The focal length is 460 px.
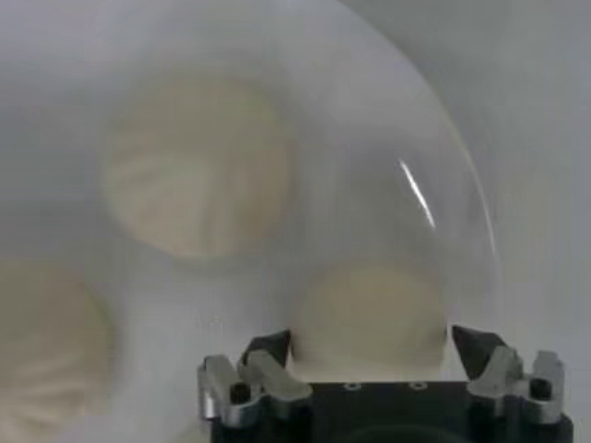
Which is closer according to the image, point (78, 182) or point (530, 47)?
point (78, 182)

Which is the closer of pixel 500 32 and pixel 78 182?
pixel 78 182

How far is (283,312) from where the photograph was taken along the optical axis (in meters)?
0.227

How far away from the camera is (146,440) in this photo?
21.6 cm

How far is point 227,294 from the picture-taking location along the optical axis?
0.222 metres

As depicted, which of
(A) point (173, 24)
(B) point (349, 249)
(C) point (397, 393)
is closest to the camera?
(C) point (397, 393)

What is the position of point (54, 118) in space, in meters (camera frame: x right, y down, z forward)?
(-0.100, -0.043, 0.205)

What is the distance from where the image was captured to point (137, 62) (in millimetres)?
208

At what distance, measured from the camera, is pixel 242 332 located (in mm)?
223

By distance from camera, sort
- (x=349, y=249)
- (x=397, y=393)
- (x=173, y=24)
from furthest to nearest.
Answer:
(x=349, y=249) → (x=173, y=24) → (x=397, y=393)

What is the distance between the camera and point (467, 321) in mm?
235

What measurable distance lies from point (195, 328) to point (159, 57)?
4.83 inches

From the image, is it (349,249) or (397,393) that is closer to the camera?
(397,393)

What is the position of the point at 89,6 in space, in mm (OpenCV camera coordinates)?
(-82, -86, 197)

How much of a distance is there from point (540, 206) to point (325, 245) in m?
0.138

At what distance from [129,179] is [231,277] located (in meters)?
0.063

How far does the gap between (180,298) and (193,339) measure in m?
0.021

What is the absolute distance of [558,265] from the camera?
264 millimetres

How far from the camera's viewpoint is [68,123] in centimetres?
20.7

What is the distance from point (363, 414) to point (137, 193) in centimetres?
13.7

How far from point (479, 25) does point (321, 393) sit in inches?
8.60

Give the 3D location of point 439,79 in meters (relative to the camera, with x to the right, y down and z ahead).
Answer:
(0.080, -0.079, 0.248)

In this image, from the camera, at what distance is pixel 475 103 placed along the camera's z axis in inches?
9.91
